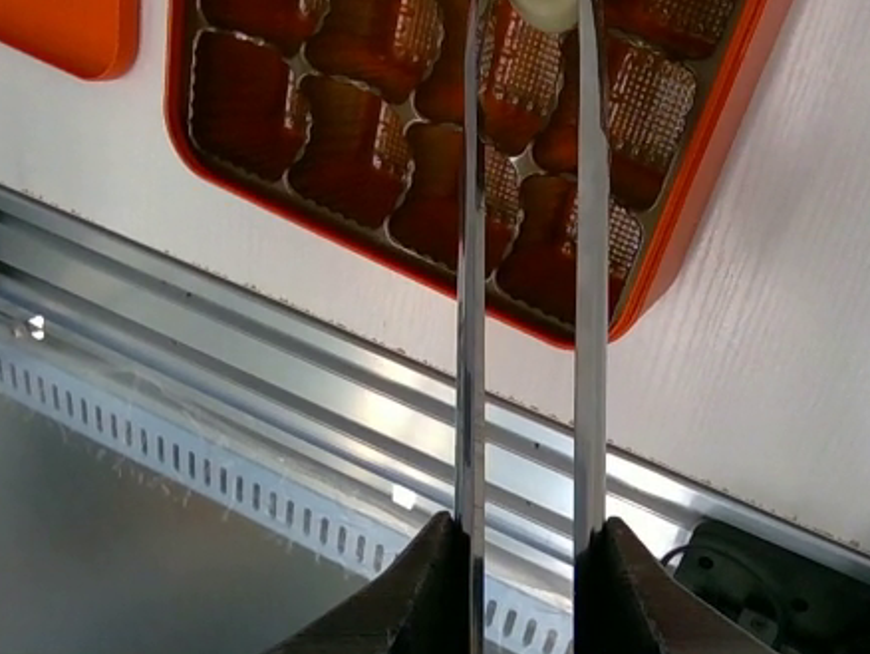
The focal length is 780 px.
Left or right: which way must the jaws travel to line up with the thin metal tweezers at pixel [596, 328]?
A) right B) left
A)

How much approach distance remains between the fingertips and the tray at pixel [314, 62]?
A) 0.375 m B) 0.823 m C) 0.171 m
C)

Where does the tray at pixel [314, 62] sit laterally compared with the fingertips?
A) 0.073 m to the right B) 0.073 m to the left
B)

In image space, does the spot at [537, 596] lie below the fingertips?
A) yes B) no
A)

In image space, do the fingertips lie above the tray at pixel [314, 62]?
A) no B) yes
A)

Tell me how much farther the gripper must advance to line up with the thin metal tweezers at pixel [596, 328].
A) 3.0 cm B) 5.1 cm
A)

